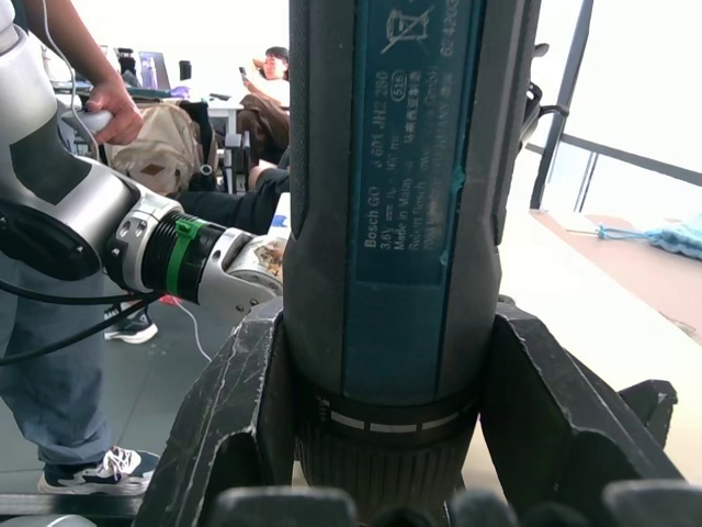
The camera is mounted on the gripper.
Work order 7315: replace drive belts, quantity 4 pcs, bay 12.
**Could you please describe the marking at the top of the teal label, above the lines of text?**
It is a crossed-out wheeled bin symbol.

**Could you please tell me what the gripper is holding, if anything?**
The gripper is holding a dark grey Bosch GO cordless screwdriver.

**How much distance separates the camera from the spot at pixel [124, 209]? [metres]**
0.284 m from the camera.

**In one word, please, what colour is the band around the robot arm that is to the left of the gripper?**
Green

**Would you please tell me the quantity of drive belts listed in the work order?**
The work order lists 4 pcs of drive belts.

